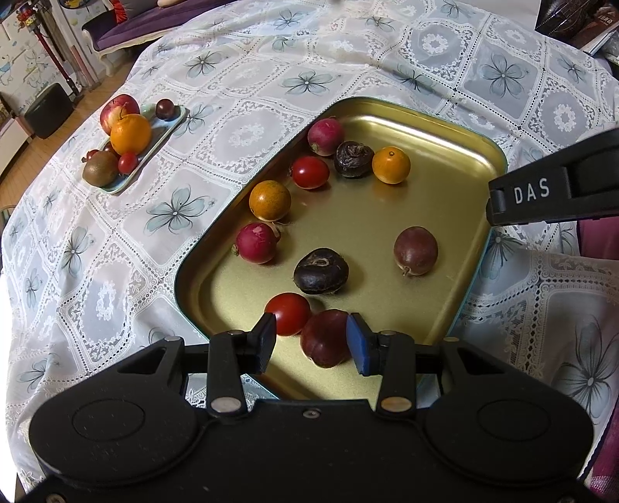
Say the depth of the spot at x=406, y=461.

42 mm

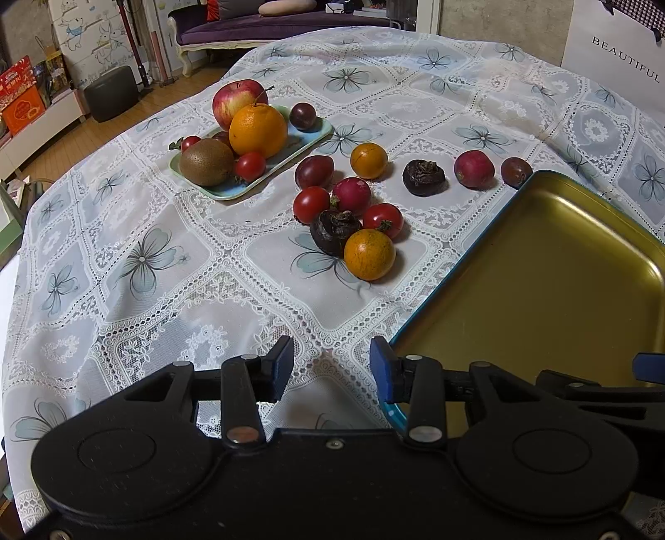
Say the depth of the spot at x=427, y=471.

49 mm

